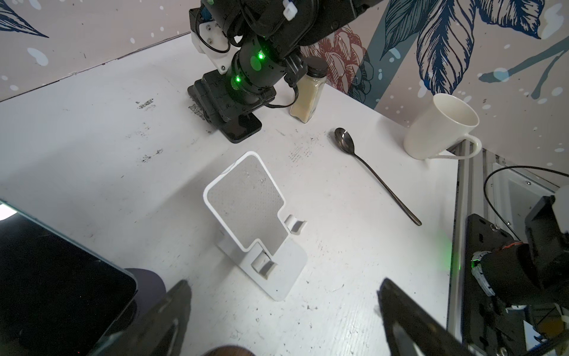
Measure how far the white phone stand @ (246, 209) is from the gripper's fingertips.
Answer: approx. 9.8 cm
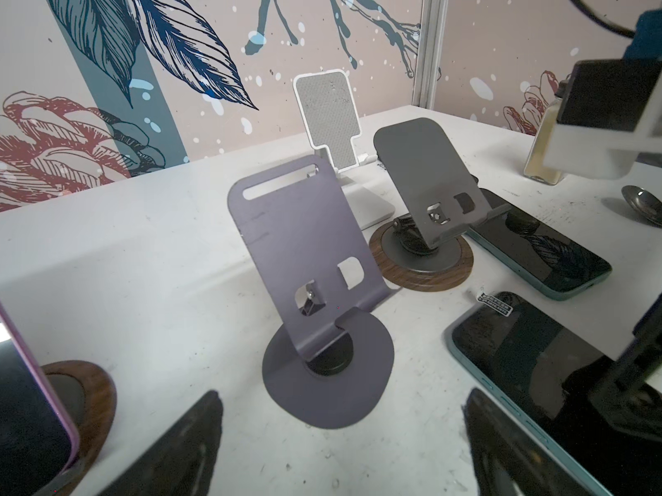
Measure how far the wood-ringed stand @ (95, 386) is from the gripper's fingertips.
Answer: approx. 16.7 cm
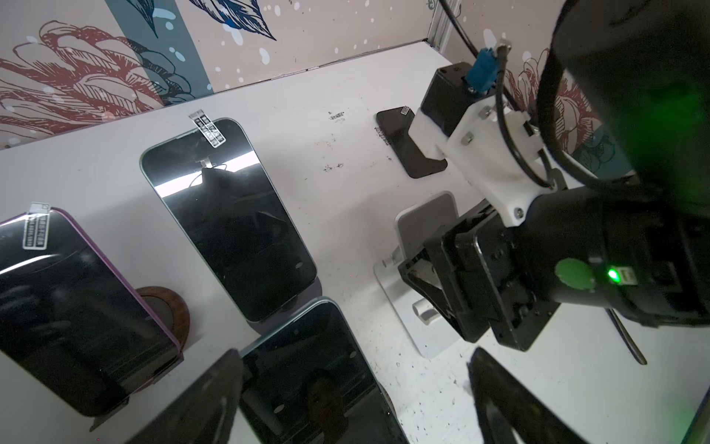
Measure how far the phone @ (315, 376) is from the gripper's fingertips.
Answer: approx. 7.0 cm
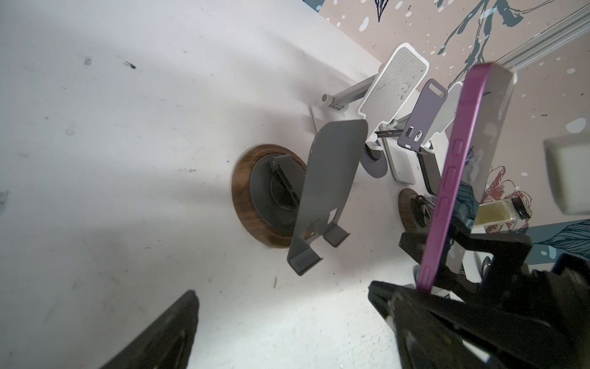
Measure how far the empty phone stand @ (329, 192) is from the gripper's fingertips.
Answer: approx. 7.7 cm
